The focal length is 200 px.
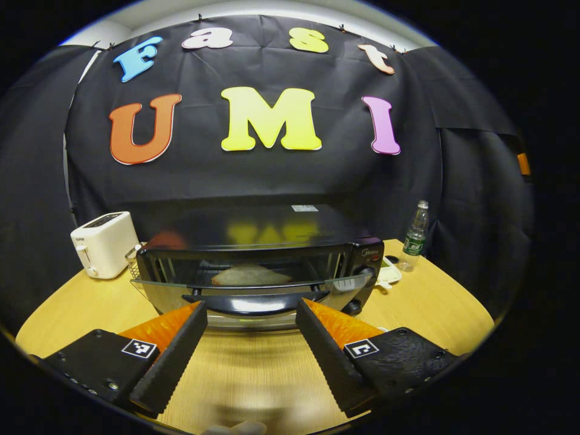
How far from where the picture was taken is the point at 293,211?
13.59 inches

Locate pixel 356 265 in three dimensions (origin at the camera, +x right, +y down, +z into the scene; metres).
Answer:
(0.086, 0.067, 0.229)

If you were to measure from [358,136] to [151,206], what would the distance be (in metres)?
0.767

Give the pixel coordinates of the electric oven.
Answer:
[257, 266]

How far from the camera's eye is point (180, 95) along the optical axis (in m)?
0.444

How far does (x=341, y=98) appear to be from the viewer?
0.583 meters

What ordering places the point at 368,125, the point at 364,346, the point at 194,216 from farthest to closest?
the point at 368,125 > the point at 194,216 > the point at 364,346

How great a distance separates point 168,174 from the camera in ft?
1.618

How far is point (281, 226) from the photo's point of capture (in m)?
0.269

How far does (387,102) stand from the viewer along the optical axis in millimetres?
601

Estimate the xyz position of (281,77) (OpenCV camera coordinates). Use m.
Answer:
(0.002, -0.570, 0.520)

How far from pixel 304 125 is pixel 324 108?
12.3 centimetres

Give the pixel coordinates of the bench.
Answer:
[245,374]

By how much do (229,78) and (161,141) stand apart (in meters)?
0.344

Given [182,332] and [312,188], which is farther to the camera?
[312,188]

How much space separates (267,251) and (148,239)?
21.82 inches

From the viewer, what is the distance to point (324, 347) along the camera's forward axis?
3.27 inches

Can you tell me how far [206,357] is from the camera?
7.72 inches

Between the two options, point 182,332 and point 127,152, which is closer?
point 182,332

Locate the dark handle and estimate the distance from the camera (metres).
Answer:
(254, 299), 0.148 metres
